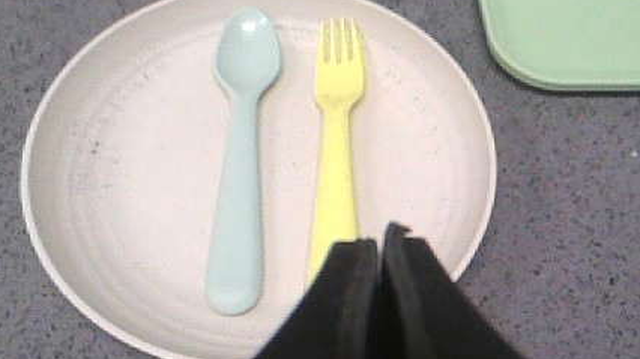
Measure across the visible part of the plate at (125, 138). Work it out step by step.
True size ≈ 19.6 cm
Edges: (38, 252), (463, 73)
Apparent size = √((463 - 38)² + (252 - 73)²) = 461 px
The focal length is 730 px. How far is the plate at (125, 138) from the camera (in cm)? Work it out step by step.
Distance = focal length · true size / apparent size = 730 · 19.6 / 461 = 31.0 cm
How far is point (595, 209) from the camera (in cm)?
34.2
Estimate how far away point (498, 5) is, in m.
0.412
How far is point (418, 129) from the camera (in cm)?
35.6
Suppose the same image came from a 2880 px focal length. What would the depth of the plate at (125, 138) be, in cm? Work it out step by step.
Distance = focal length · true size / apparent size = 2880 · 19.6 / 461 = 122.4 cm
